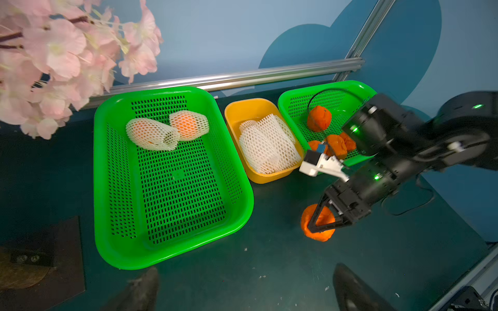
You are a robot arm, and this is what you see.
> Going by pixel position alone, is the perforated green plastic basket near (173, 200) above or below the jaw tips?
Above.
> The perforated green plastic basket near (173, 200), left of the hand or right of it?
Left.
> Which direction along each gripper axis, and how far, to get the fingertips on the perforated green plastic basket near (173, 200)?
16.5 cm to the left, 16.0 cm down, 25.9 cm forward.
